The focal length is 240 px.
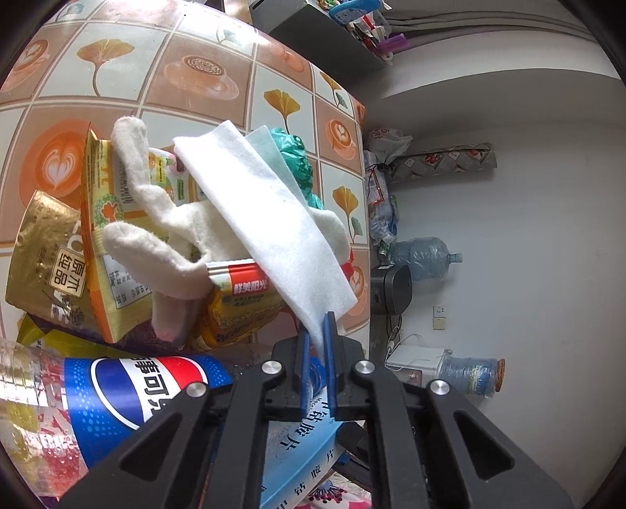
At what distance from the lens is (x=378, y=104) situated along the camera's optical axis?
1013 millimetres

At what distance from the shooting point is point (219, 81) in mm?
161

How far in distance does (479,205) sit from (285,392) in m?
1.619

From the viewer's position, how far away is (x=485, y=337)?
126.2 cm

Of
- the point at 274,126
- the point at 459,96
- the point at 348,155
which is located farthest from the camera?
the point at 459,96

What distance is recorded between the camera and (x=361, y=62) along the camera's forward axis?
78.1 centimetres

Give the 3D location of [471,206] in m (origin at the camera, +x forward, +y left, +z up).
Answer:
(1.265, -1.010, 0.359)

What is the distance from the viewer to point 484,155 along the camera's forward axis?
1026mm

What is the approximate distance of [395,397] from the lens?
0.205 ft

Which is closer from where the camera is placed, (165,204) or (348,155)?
(165,204)

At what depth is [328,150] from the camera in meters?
0.276

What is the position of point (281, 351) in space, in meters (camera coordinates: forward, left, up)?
(0.093, 0.013, -0.036)

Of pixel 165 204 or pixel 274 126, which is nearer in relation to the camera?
pixel 165 204

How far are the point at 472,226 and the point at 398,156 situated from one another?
0.657m

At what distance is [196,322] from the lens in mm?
117

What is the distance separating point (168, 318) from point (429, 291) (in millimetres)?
1679

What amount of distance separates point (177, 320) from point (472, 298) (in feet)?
5.462
